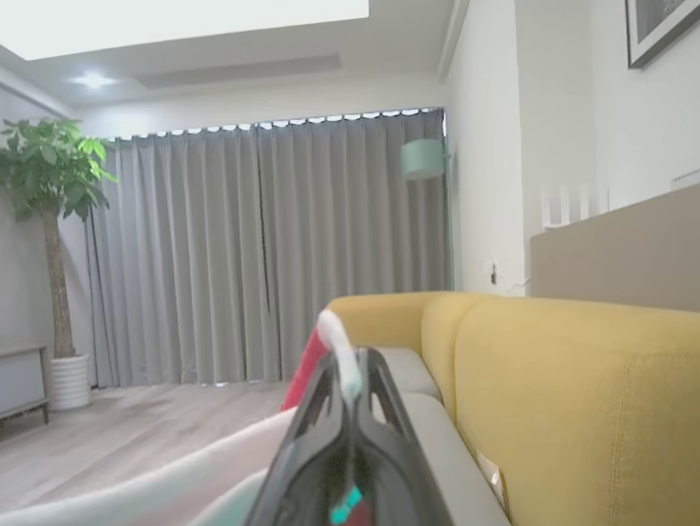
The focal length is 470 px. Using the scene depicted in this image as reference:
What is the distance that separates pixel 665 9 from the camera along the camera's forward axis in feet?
4.371

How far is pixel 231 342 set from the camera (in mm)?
3848

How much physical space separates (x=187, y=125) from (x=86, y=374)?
206.2cm

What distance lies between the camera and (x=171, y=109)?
3.933 m

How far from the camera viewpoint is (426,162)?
10.778ft

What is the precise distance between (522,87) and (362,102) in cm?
216.0

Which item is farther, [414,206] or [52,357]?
[414,206]

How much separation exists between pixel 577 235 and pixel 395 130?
272.0cm

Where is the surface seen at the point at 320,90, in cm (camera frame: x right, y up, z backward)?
(-23.4, 132.4, -389.1)

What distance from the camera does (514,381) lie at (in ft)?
2.841

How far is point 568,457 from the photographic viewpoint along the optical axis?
0.586 metres

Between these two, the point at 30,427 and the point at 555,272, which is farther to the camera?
the point at 30,427

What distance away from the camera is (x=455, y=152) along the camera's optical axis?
11.287ft

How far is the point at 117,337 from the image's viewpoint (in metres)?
3.892

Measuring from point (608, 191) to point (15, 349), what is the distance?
3.043m

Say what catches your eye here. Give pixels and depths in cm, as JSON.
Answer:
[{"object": "yellow backrest", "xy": [645, 442], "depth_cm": 49.7}]

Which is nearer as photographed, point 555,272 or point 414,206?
point 555,272

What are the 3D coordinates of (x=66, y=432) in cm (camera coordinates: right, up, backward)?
(-163.2, -96.6, -259.0)
